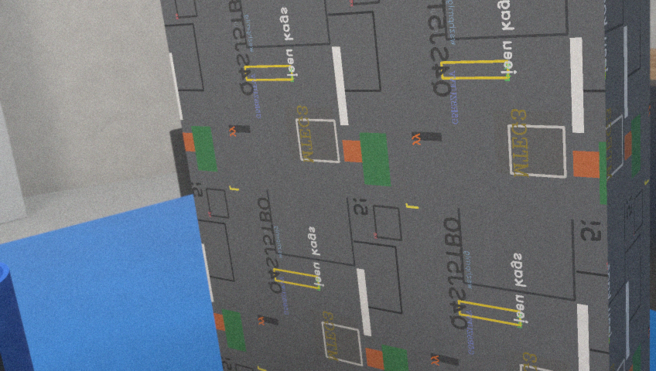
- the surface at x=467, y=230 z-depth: 11.1 inches
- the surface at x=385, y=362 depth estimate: 12.8 inches
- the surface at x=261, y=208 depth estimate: 13.4 inches
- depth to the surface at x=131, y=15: 139.3 inches
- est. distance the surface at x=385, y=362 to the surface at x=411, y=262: 2.0 inches
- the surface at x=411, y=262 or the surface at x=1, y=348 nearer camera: the surface at x=411, y=262
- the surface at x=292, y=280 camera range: 13.5 inches
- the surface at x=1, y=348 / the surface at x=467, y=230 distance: 10.5 inches
